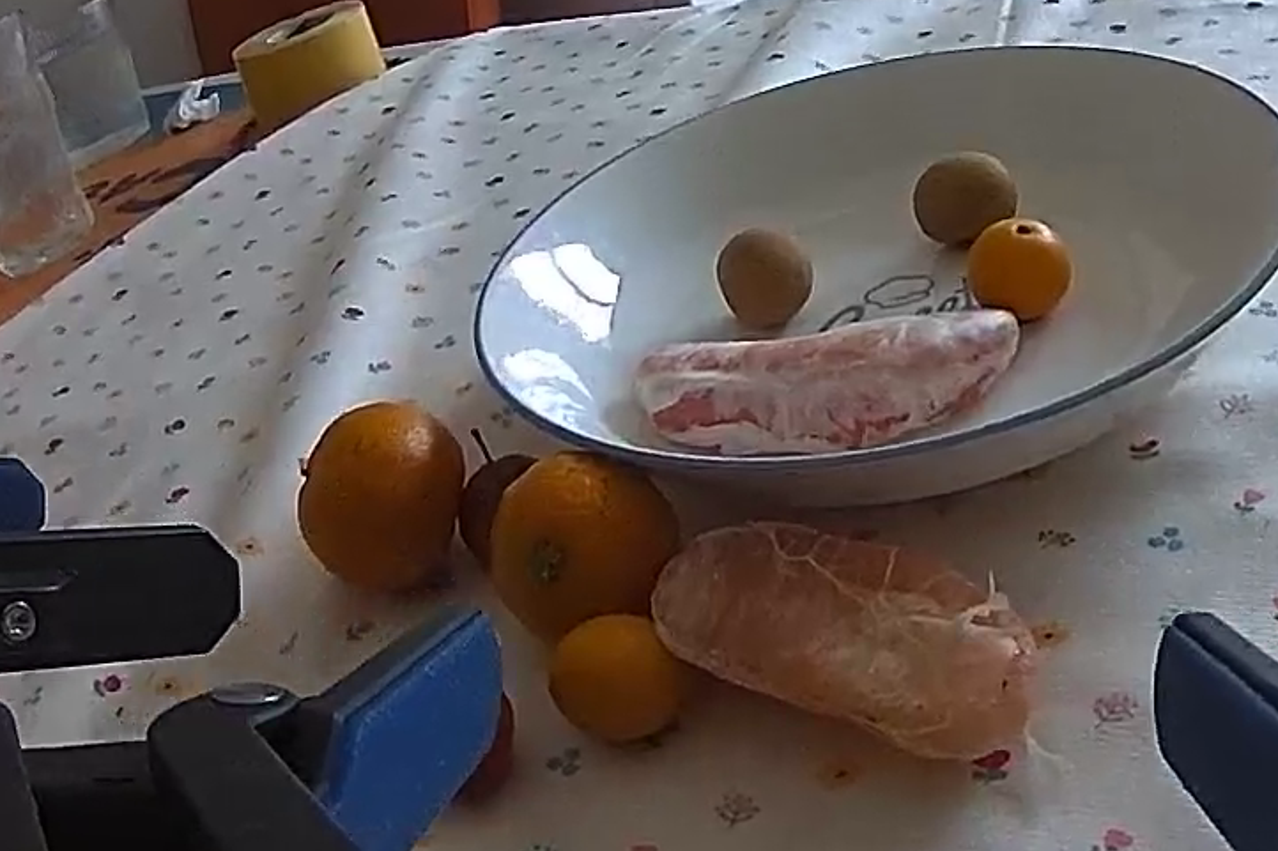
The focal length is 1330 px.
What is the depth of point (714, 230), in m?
0.39
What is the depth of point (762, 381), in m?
0.29
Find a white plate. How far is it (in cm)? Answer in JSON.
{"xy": [1227, 135], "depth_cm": 32.8}
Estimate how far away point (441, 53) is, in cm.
69.0
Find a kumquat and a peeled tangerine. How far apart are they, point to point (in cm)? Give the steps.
Kumquat: pixel (615, 676), depth ≈ 23.0 cm
Peeled tangerine: pixel (852, 634), depth ≈ 21.9 cm
Offset across the image ≈ 4.4 cm
Depth offset = 23.0 − 21.9 = 1.1 cm
Total distance = √(offset across the image² + depth offset²) = √(4.4² + 1.1²) = 4.5 cm
